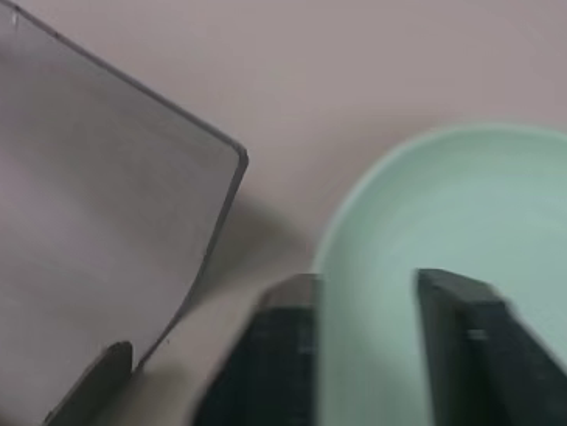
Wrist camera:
Tell me the distance from the camera to the spot at pixel [53, 80]. Reply in plain English. In camera coordinates, the spot at pixel [53, 80] has a depth of 148 millimetres.
I'm trying to figure out if the spot at pixel [62, 78] or the spot at pixel [455, 170] is closer to the camera. Which? Reply in plain English. Weighing the spot at pixel [62, 78] against the spot at pixel [455, 170] for camera distance, the nearer is the spot at pixel [62, 78].
So is the spot at pixel [137, 303] further from the camera than 100 millimetres, would you say? yes
How far apart, point to point, are the spot at pixel [53, 80] and the spot at pixel [22, 342]? Reply in plain English. The vector from the spot at pixel [53, 80] to the spot at pixel [22, 342] has a length of 63 millimetres.
